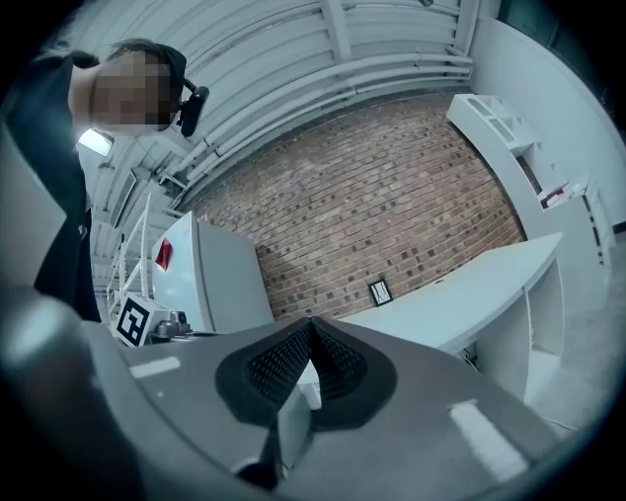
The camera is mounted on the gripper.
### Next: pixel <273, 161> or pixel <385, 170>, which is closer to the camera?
Pixel <385, 170>.

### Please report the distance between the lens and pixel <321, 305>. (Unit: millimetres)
~983 mm.

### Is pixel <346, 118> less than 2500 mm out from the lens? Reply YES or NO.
YES.

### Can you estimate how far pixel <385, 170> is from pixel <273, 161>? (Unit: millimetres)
~1018 mm.

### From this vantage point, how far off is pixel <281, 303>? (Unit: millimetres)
~1062 mm.

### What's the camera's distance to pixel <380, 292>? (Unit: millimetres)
~873 mm.

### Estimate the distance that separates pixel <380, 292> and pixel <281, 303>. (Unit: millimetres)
~695 mm.

